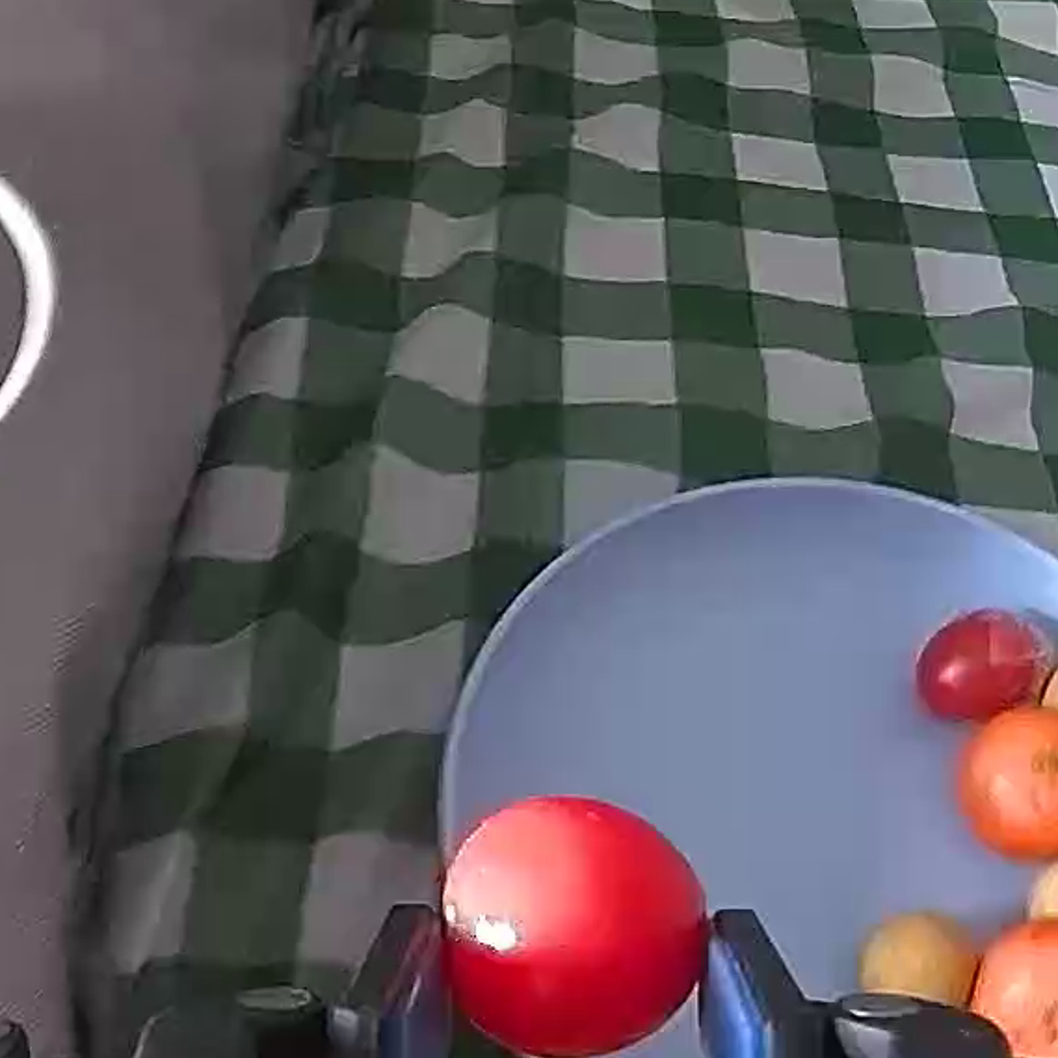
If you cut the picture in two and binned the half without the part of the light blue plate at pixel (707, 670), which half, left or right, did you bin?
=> Left
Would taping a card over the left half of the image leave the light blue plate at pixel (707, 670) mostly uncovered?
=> Yes
